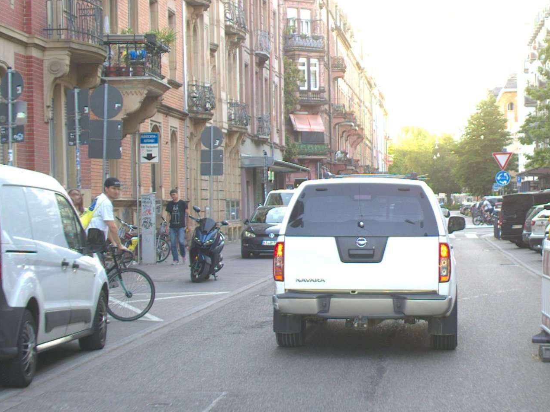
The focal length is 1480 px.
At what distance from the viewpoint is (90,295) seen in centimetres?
1391

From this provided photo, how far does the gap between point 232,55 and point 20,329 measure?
41.2m

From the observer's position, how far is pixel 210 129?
46702mm

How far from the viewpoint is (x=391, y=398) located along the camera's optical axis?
11.7 meters

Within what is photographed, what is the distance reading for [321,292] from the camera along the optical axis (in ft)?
46.2

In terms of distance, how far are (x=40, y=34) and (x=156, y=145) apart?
866 centimetres

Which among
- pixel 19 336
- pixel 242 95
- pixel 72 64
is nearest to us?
pixel 19 336

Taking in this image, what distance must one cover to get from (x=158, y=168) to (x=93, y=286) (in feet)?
82.1

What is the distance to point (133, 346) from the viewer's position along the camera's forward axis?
612 inches

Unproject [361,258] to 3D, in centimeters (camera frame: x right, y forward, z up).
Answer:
(82, 1403, -50)

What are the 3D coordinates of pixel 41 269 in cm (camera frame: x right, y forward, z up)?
(-190, 1213, -52)

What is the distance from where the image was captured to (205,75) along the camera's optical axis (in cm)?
4679

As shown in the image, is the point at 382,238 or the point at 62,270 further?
the point at 382,238

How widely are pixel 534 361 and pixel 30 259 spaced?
5250 mm

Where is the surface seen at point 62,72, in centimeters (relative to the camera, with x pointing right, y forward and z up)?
(-404, 2835, 251)

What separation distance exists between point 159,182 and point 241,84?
57.0 feet

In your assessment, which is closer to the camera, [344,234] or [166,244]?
[344,234]

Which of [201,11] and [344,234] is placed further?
[201,11]

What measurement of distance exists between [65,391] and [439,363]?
12.6 feet

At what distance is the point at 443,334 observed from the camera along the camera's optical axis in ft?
47.9

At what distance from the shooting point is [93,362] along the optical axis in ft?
45.5

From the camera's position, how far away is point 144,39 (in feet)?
108

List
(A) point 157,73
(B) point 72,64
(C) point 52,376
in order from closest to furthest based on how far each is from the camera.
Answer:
(C) point 52,376 → (B) point 72,64 → (A) point 157,73
